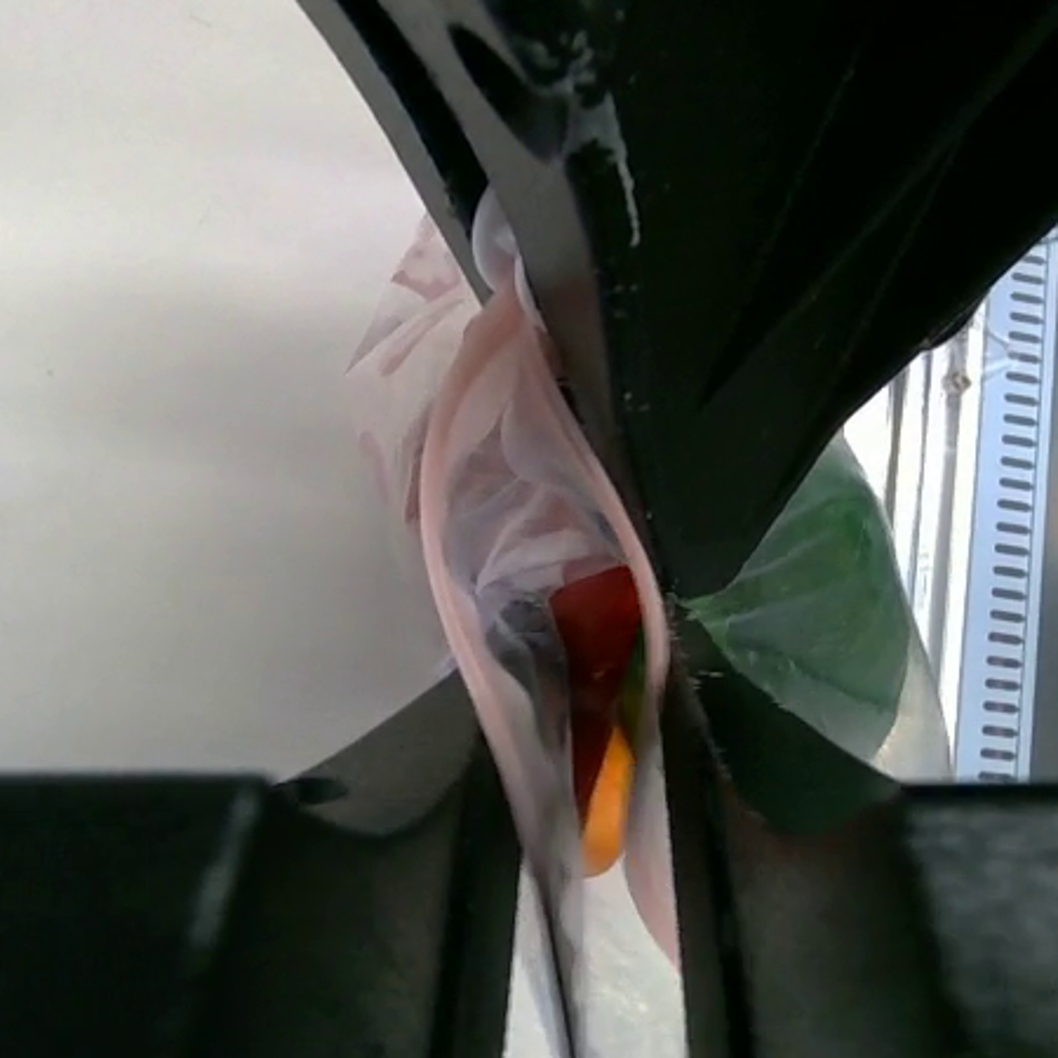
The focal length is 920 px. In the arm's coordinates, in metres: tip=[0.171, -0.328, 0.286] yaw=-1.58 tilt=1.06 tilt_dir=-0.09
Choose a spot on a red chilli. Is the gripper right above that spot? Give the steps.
Red chilli: pixel (600, 624)
Where the gripper would land: (594, 601)
Error right in the picture: about -0.002 m
Error up in the picture: about -0.005 m
Picture right, in the arm's axes = (cos(yaw), sin(yaw)) = (cos(-1.58), sin(-1.58)) = (-0.009, -1.000)
Picture up, in the arm's axes = (-sin(yaw), cos(yaw)) = (1.000, -0.009)
Move = error right * picture right + error up * picture up = -0.002 * (-0.009, -1.000) + (-0.005) * (1.000, -0.009) = (-0.005, 0.002) m
New position = tip + move = (0.171, -0.328) + (-0.005, 0.002) = (0.166, -0.326) m
Length of the move = sqrt((-0.005)^2 + 0.002^2) = 0.005 m
Lined up (within 0.02 m)? 0.005 < 0.02, so yes
